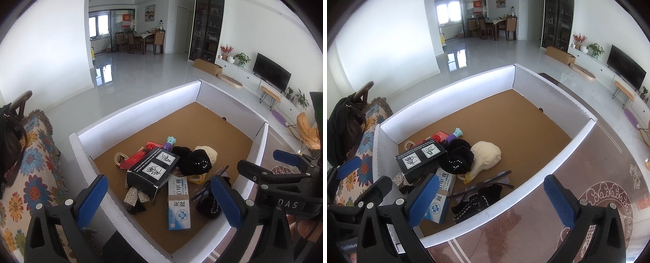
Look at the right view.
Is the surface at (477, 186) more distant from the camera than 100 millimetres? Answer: yes
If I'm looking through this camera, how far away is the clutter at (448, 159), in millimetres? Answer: 204 millimetres
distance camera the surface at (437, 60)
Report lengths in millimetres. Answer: 2159 millimetres
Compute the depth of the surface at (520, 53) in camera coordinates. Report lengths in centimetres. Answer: 222.4 centimetres
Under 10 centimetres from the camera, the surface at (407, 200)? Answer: yes
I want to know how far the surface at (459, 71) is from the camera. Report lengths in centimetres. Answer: 168.2 centimetres
